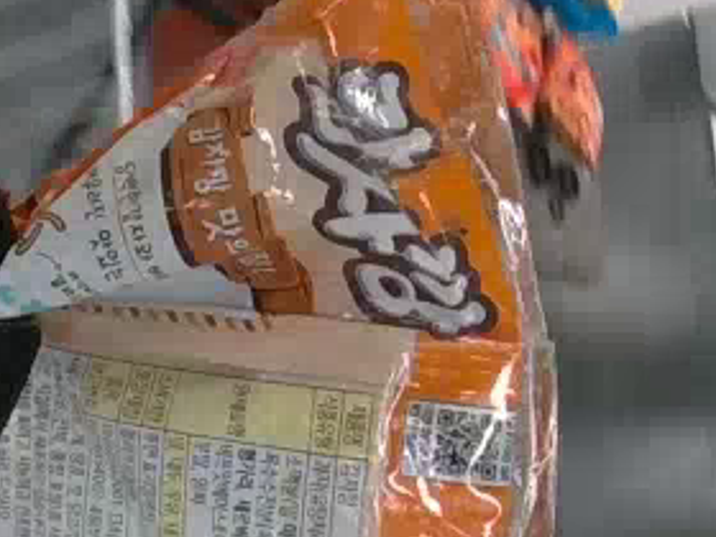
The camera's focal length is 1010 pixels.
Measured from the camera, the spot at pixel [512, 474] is 17.2 centimetres away.
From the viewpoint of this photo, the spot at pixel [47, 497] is 17.8 centimetres away.
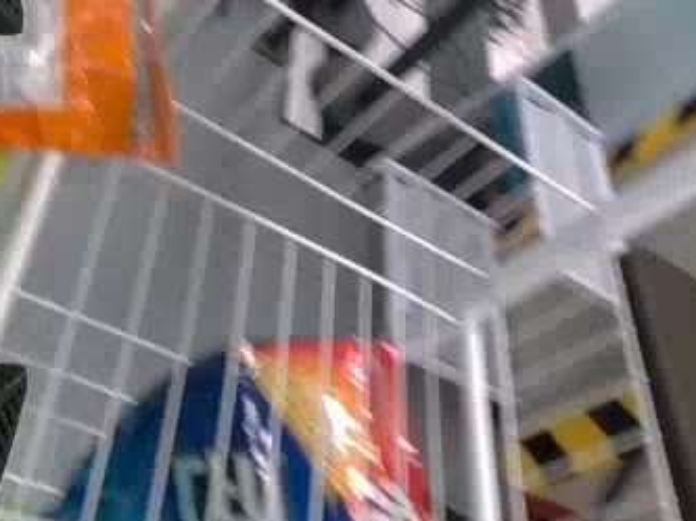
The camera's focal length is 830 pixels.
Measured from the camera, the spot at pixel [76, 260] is 149.5 centimetres away.
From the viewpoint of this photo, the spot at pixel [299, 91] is 213.8 centimetres away.
